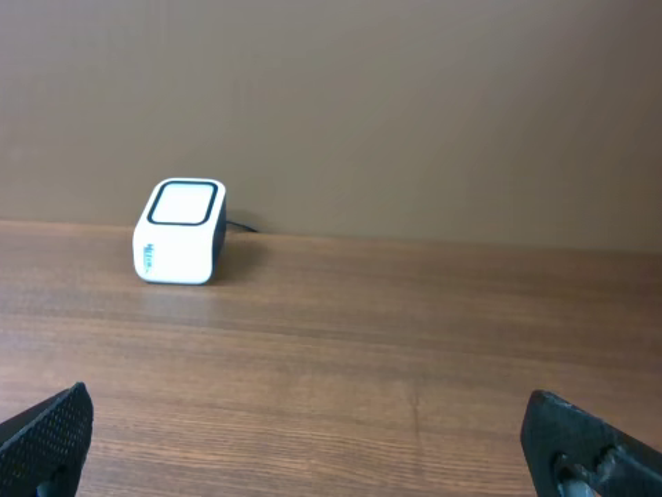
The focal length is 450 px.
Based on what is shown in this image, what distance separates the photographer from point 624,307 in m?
0.502

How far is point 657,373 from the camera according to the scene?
403 mm

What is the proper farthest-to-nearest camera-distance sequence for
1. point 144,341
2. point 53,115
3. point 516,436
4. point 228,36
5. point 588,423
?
1. point 53,115
2. point 228,36
3. point 144,341
4. point 516,436
5. point 588,423

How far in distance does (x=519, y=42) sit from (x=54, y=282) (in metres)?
0.595

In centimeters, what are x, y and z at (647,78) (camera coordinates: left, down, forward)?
(-36.6, -19.7, 53.3)

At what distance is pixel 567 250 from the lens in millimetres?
626

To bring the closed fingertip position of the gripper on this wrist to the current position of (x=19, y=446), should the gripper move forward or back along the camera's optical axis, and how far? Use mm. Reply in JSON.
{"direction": "back", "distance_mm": 26}

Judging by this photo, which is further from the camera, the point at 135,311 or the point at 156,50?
the point at 156,50

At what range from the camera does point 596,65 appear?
52.8cm

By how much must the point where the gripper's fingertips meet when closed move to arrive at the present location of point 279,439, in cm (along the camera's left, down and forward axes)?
(3.2, 10.0, 21.8)

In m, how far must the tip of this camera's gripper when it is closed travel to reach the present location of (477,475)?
0.254

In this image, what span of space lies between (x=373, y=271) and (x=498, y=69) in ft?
0.915

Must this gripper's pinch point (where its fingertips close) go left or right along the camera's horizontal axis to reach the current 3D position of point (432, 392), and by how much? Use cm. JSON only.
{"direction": "right", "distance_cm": 8.6}

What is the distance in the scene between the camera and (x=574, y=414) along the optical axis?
81 millimetres

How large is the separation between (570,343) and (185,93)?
0.514 metres

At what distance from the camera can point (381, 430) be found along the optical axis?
12.86 inches

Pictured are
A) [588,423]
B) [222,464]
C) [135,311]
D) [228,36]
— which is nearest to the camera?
[588,423]

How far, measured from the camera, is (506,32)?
0.516 m

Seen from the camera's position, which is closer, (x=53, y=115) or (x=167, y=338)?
(x=167, y=338)

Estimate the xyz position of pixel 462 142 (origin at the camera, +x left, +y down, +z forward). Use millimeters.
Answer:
(-165, -133, 572)

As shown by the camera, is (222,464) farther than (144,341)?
No

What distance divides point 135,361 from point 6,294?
20.2 cm

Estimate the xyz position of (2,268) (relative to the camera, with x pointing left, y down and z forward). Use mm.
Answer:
(393, 24, 509)

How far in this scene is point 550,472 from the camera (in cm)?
8.7

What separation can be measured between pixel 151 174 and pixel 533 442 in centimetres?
60.3

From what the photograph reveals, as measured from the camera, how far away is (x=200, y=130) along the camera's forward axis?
0.575 m

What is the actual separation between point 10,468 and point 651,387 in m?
0.457
